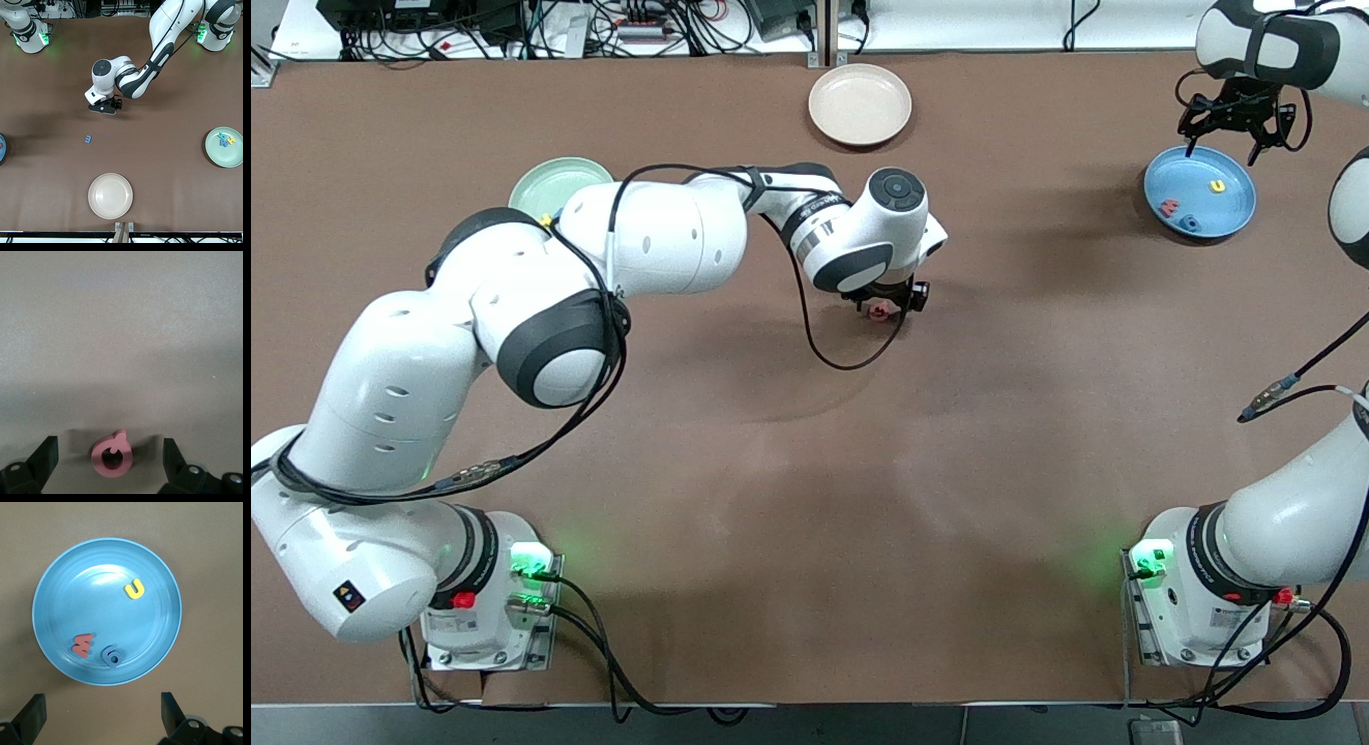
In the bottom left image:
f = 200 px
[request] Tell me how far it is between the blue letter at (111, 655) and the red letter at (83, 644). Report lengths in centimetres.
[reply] It comes to 4.4 cm.
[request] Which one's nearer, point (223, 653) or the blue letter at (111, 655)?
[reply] Going with the blue letter at (111, 655).
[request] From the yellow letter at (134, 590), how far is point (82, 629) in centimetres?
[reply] Roughly 9.2 cm in a straight line.
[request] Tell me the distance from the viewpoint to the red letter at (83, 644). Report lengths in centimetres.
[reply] 27.4 cm.
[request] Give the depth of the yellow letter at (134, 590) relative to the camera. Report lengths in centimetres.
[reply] Somewhere near 27.5 cm.
